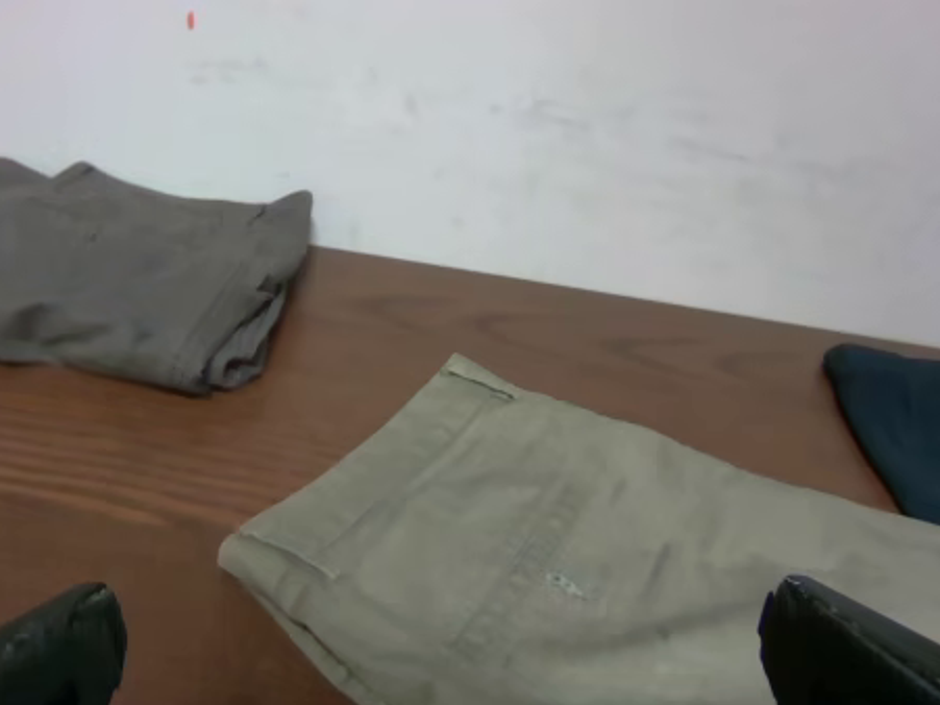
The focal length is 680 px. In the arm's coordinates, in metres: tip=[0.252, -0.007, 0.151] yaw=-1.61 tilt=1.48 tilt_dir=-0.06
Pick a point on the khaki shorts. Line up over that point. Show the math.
Khaki shorts: at (515, 574)
Where the gripper would land: below the picture
Gap right in the picture ≈ 0.066 m
Gap up in the picture ≈ 0.159 m
Picture right, in the arm's axes = (cos(yaw), sin(yaw)) = (cos(-1.61), sin(-1.61)) = (-0.039, -0.999)
Picture up, in the arm's axes = (-sin(yaw), cos(yaw)) = (0.999, -0.039)
Move = gap right · picture right + gap up · picture up = 0.066 · (-0.039, -0.999) + 0.159 · (0.999, -0.039) = (0.156, -0.072) m
New position = tip + move = (0.252, -0.007) + (0.156, -0.072) = (0.408, -0.079) m
Length of the move = √(0.156² + (-0.072)²) = 0.172 m
Lined up before the move (within 0.02 m)? 0.172 ≥ 0.02, so no
